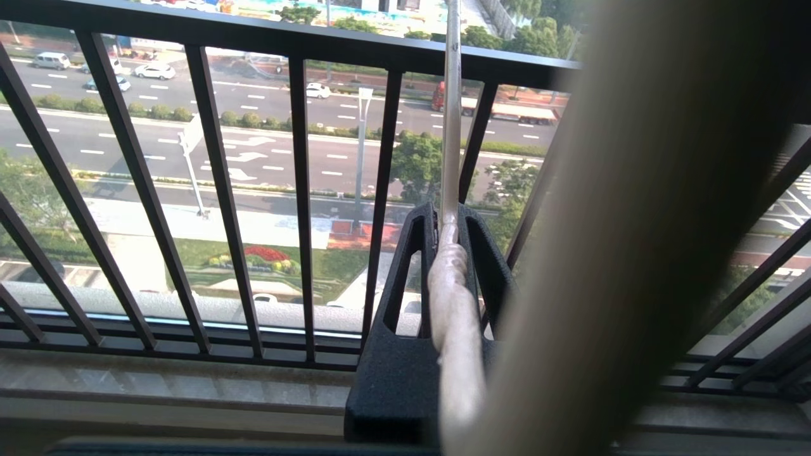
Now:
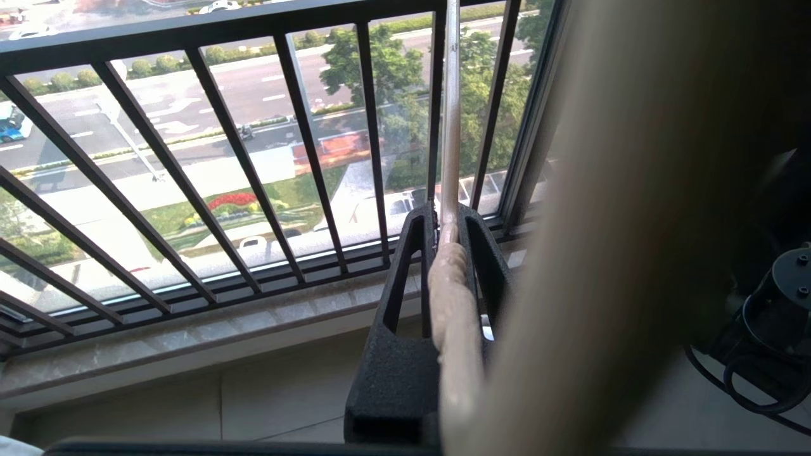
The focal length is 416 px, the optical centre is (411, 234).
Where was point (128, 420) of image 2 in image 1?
out of view
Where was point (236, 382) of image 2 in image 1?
out of view
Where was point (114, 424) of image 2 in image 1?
out of view
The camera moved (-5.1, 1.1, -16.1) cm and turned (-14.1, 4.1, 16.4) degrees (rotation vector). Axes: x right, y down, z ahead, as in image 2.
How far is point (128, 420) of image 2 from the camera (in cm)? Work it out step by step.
Match in image 1: out of view, so can't triangulate
Estimated depth ~ 108.7 cm
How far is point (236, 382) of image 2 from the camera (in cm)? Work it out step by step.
Match in image 1: out of view, so can't triangulate
Estimated depth ~ 113.9 cm
